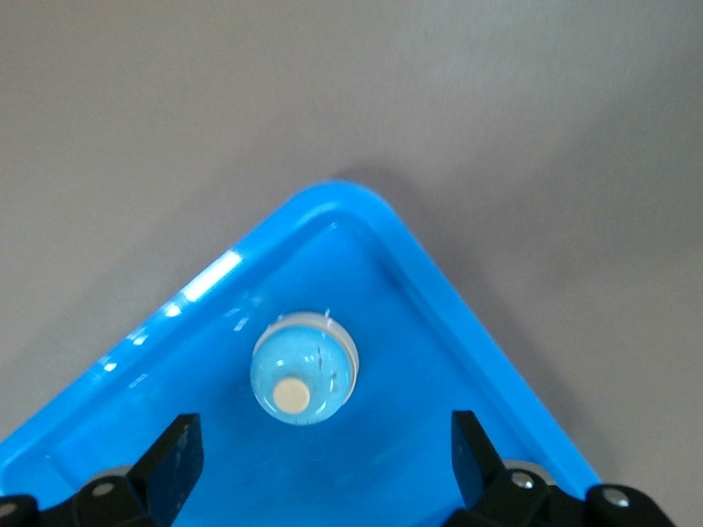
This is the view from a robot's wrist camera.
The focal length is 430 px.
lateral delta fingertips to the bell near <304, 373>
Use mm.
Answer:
15 millimeters to the left
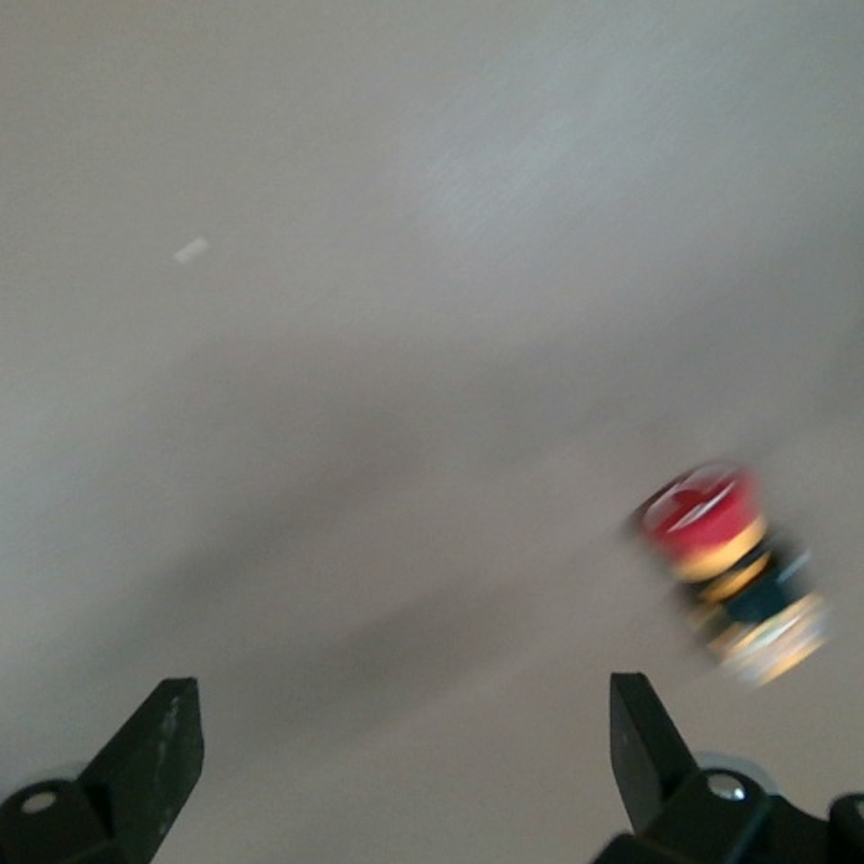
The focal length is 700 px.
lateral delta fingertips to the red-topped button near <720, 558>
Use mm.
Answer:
109 millimeters to the right
